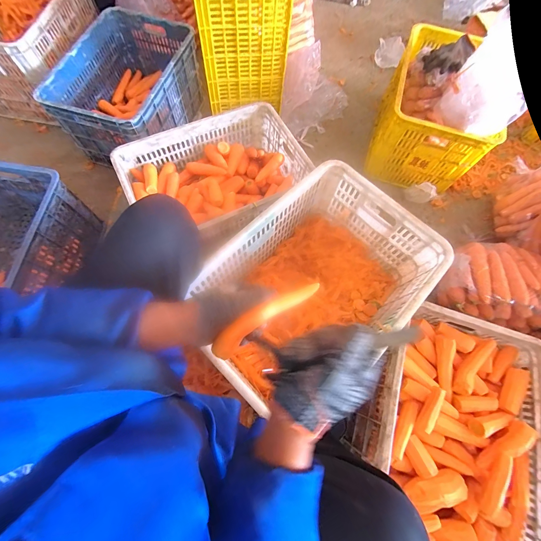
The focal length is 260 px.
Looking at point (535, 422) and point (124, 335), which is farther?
point (535, 422)

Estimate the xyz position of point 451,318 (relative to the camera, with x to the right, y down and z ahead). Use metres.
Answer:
(0.470, 0.126, 0.682)

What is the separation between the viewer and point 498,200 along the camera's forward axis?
3.439 feet

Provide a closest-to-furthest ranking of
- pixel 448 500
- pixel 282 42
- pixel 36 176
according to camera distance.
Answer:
1. pixel 448 500
2. pixel 36 176
3. pixel 282 42

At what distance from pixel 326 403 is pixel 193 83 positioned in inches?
53.30

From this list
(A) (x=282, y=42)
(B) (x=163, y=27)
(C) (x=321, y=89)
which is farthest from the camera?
(C) (x=321, y=89)

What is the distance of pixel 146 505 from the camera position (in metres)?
0.187

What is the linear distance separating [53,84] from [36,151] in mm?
362

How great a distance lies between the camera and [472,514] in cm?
56.6

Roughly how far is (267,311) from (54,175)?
0.782m

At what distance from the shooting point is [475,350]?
2.212 ft

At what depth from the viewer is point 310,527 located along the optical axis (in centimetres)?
26.5

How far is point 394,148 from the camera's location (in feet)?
3.297

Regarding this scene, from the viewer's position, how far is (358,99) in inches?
53.49

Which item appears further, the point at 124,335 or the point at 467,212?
the point at 467,212

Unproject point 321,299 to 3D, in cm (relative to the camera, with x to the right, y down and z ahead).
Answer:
(16.8, 9.4, 86.2)

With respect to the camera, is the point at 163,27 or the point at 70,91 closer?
the point at 70,91

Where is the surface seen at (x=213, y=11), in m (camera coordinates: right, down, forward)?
(-0.177, -0.804, 0.812)

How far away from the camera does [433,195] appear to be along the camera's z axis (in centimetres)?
102.5

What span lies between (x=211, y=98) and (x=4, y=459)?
47.69 inches

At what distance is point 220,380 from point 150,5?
60.64 inches

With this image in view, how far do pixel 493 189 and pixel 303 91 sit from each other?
0.979m

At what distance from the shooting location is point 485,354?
0.655m
